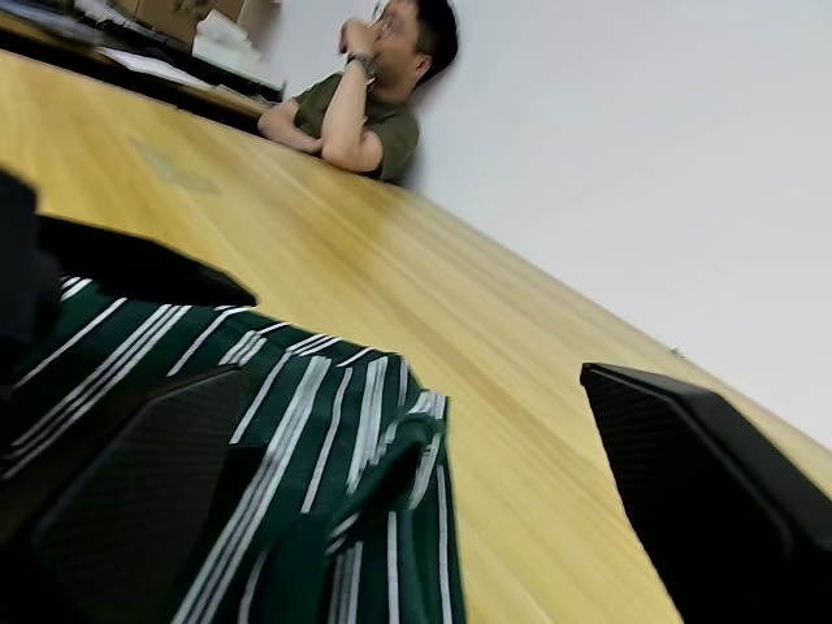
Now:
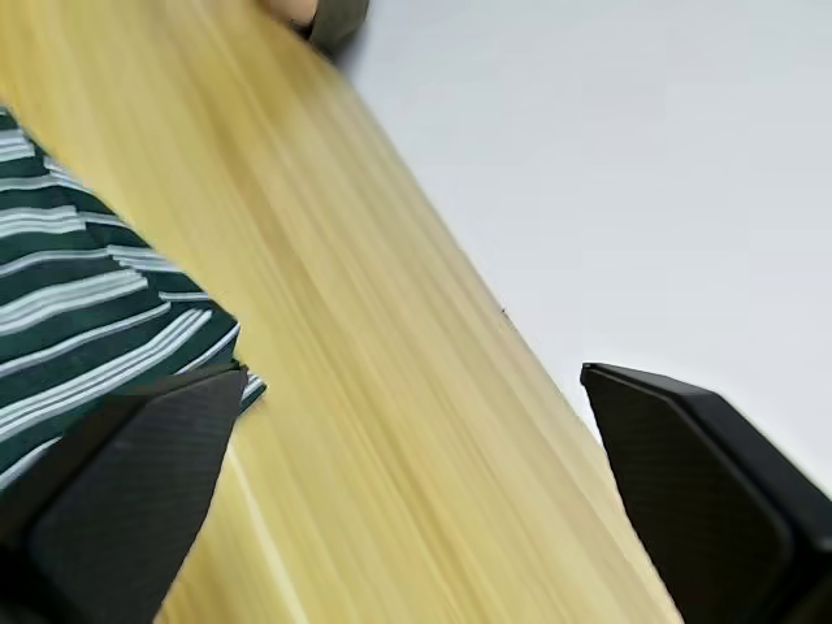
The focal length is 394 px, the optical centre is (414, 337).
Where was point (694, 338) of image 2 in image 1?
out of view
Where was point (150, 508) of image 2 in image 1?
on the gripper
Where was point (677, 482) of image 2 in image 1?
on the gripper
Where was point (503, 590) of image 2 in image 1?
out of view
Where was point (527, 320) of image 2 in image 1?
[729, 371]
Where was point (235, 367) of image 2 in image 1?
on the gripper
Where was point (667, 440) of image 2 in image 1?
on the gripper
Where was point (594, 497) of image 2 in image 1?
out of view
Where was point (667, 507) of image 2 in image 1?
on the gripper
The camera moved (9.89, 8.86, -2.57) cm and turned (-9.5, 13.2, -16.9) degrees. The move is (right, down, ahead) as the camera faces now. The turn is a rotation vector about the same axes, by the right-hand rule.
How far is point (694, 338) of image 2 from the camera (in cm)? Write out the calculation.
In image 1: out of view, so can't triangulate
Estimated depth ≈ 56.3 cm
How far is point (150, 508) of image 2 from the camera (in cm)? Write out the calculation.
In image 1: it moves with the camera, so can't triangulate
Estimated depth ≈ 6.2 cm
